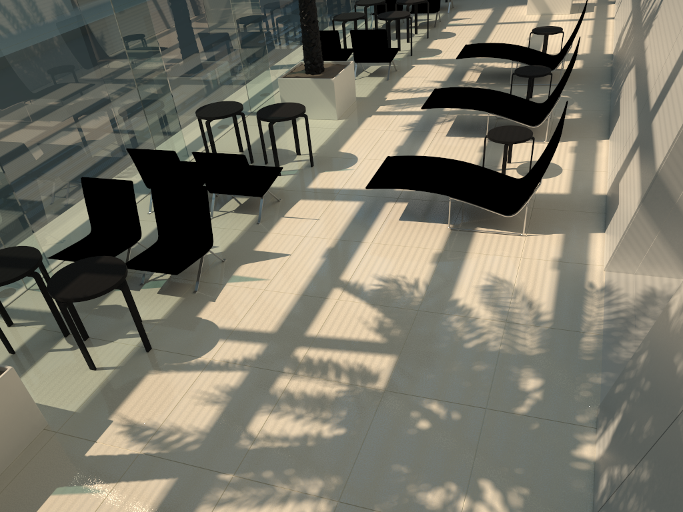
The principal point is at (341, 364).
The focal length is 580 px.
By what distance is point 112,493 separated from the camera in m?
4.24

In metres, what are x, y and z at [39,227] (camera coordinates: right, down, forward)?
(-3.38, -1.54, 6.51)

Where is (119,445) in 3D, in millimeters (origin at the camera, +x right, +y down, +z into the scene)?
(-1756, 639, 4591)

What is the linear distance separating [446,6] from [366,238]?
12.4m

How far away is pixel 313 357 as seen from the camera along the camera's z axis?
17.0 ft

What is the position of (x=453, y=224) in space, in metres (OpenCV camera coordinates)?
(1.30, -1.62, 6.75)

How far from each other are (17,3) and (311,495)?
5.73 metres

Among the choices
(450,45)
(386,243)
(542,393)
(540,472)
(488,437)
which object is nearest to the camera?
(540,472)

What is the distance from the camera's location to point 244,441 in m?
4.50

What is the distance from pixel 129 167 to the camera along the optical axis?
7698 millimetres

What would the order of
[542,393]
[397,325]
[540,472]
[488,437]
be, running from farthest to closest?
[397,325], [542,393], [488,437], [540,472]

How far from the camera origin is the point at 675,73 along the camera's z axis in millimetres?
5578

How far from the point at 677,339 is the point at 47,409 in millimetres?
4774

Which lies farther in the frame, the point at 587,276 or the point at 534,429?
the point at 587,276

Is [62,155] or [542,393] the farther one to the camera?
[62,155]

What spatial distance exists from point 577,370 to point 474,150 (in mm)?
4699

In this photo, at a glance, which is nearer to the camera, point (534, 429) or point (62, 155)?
point (534, 429)

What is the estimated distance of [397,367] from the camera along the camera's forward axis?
4.99m

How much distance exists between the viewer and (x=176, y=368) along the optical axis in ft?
17.2

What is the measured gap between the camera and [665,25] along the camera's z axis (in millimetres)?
6874

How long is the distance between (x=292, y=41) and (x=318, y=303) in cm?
808

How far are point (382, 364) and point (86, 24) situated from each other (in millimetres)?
5358

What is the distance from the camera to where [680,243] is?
535 centimetres
